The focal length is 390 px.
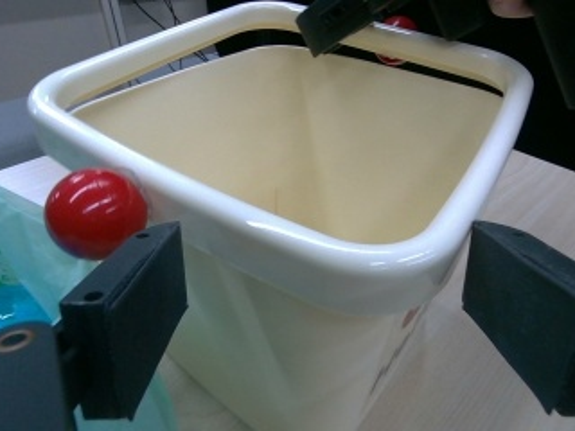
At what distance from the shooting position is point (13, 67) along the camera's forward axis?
4.214 feet

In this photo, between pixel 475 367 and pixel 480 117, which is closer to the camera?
pixel 480 117

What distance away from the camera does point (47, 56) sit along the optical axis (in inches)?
52.34

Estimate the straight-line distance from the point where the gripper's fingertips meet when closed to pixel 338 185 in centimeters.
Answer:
15.4

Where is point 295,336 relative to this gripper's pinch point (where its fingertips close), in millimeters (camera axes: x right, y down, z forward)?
(-10, 29, 2)

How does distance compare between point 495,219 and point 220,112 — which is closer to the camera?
point 220,112

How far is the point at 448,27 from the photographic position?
0.192 metres

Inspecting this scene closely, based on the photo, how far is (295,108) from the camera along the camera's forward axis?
25.2cm

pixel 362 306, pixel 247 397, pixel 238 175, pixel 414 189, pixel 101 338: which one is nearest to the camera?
pixel 101 338

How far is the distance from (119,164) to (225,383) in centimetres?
12.8

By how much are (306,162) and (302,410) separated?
157 millimetres

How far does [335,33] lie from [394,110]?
5.5 centimetres

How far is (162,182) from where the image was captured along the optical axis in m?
0.100

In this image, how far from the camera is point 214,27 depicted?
20.8cm

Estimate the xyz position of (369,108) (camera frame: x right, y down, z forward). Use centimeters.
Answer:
(4.9, -6.4, 23.1)

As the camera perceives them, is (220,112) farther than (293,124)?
No

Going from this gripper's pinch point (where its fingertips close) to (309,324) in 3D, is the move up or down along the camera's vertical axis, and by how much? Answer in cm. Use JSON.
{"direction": "down", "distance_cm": 2.3}

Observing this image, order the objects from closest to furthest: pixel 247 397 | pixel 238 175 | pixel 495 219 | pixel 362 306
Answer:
pixel 362 306, pixel 247 397, pixel 238 175, pixel 495 219

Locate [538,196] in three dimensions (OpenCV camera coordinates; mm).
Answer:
(242, -18, 369)

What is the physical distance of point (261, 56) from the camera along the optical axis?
0.778 ft

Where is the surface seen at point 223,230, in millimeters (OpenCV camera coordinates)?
(-15, 4, 93)

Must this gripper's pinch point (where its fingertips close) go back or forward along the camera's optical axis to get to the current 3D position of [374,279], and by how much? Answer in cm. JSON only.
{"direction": "back", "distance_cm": 3.1}

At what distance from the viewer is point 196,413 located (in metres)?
0.209

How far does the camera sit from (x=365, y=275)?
0.081m

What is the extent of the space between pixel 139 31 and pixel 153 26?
60 millimetres

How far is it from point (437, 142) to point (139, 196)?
165 millimetres

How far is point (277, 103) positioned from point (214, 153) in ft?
0.176
